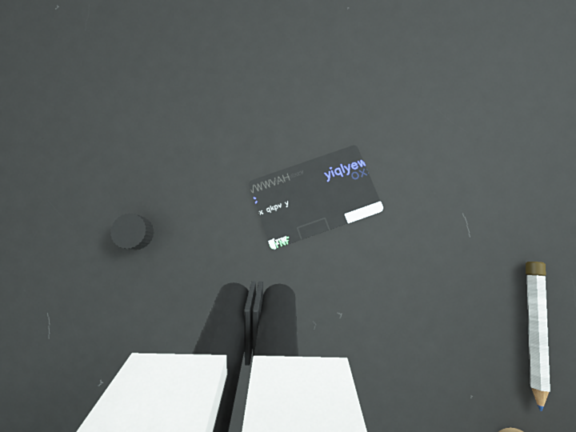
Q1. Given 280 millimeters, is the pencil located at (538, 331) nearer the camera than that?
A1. Yep

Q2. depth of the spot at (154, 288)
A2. 221 millimeters

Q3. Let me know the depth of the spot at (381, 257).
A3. 221 millimeters

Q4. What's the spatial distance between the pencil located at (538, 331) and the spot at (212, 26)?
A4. 325 millimeters

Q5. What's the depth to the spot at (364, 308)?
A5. 215 millimeters

